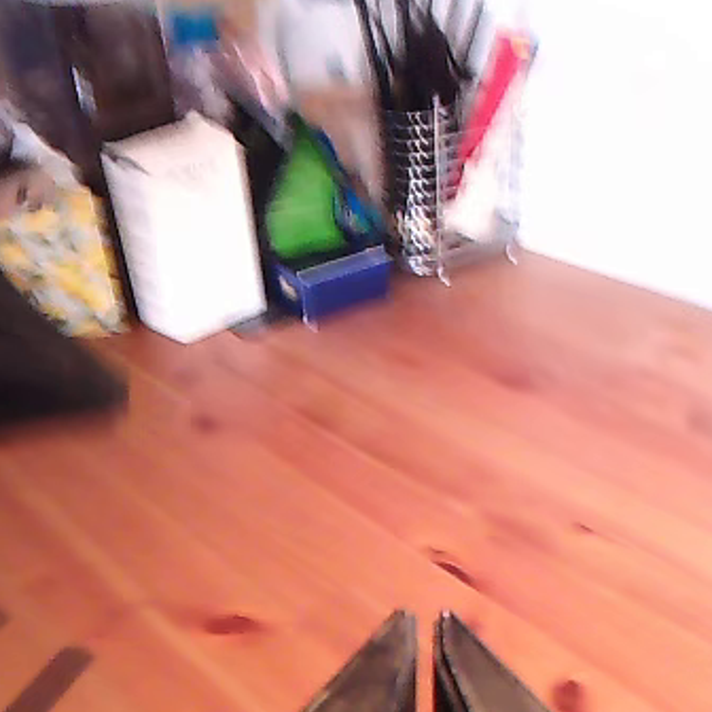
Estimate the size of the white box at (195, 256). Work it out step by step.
Physical size ~ 17.9 cm
Opposite edges: (165, 128), (213, 330)
Apparent size = sqrt((213 - 165)**2 + (330 - 128)**2) = 208 px
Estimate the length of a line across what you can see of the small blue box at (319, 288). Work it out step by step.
Physical size ~ 10.2 cm
Opposite edges: (281, 295), (388, 278)
Apparent size = sqrt((388 - 281)**2 + (295 - 278)**2) = 108 px
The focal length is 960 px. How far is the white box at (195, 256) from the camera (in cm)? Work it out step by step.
Depth = focal length * physical size / apparent size = 960 * 17.9 / 208 = 82.6 cm
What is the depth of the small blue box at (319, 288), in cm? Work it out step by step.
Depth = focal length * physical size / apparent size = 960 * 10.2 / 108 = 90.7 cm
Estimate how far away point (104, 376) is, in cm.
22.0
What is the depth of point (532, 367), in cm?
79.0
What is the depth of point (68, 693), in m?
0.50
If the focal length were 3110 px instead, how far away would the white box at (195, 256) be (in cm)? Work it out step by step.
Depth = focal length * physical size / apparent size = 3110 * 17.9 / 208 = 267.6 cm
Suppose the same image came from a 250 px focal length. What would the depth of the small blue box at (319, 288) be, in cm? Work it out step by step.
Depth = focal length * physical size / apparent size = 250 * 10.2 / 108 = 23.6 cm
